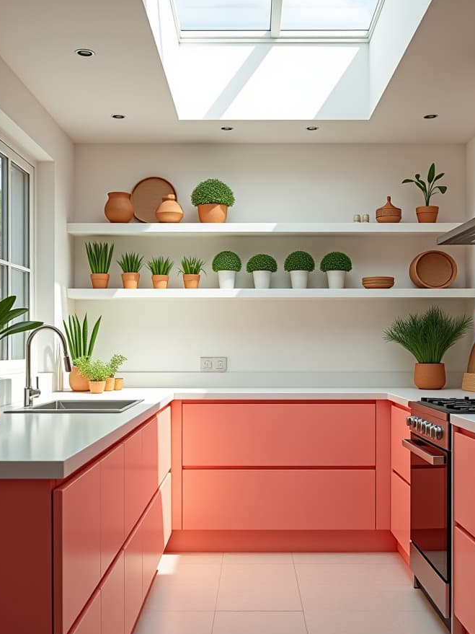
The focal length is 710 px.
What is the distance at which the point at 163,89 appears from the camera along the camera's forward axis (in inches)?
132

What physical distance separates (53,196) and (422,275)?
2.15m

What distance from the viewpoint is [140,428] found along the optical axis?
2779mm

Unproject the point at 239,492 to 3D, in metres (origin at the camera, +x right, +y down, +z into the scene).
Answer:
(0.01, 0.90, 3.69)

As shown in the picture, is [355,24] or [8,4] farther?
[355,24]

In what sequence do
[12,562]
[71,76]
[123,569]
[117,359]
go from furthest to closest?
[117,359], [71,76], [123,569], [12,562]

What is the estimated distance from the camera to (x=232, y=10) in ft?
11.5

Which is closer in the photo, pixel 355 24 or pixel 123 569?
pixel 123 569

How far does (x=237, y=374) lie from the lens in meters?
4.24

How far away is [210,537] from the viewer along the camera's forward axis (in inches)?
148

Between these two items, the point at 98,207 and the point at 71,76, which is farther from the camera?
the point at 98,207

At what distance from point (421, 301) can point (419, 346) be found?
368 mm

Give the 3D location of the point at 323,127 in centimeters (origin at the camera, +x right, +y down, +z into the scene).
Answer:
(47, -105, 391)

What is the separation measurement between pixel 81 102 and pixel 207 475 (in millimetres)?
1994

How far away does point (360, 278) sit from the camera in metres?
4.28

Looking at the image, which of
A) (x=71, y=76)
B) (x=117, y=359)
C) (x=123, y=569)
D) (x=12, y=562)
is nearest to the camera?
(x=12, y=562)

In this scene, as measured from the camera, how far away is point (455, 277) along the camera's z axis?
4.17 m

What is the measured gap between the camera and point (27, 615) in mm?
1534

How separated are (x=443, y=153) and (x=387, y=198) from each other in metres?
0.49

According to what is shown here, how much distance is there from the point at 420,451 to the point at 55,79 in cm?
229

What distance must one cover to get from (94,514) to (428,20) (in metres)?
2.07

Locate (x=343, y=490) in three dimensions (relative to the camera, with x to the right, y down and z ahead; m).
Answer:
(0.54, 0.89, 3.69)

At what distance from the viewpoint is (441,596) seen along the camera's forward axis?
2703mm
